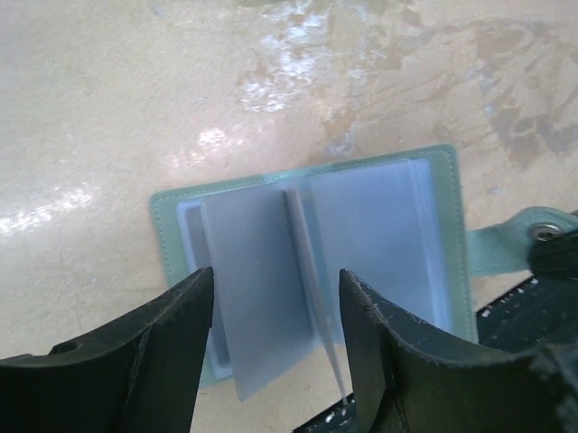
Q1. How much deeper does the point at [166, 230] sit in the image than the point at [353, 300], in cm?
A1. 5.7

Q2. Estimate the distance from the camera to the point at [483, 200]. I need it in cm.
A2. 23.4

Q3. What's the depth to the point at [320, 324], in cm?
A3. 19.4

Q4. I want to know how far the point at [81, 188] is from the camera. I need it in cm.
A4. 16.5

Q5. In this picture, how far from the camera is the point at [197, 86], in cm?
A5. 17.7

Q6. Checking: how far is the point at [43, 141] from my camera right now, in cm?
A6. 16.0

